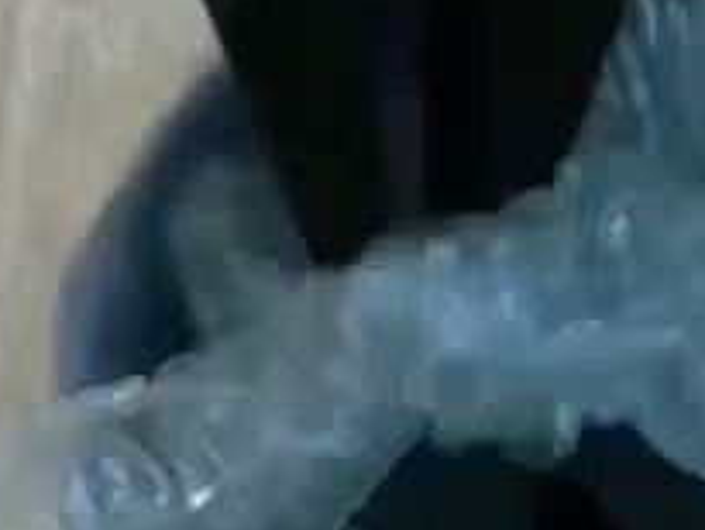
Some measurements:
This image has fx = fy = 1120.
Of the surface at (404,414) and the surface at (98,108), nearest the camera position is the surface at (404,414).
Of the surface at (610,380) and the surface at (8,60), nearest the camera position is the surface at (610,380).
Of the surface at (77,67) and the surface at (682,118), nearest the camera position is the surface at (682,118).
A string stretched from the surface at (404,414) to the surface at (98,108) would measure ten centimetres.
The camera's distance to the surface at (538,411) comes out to nine centimetres.
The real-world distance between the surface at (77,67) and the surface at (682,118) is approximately ten centimetres.
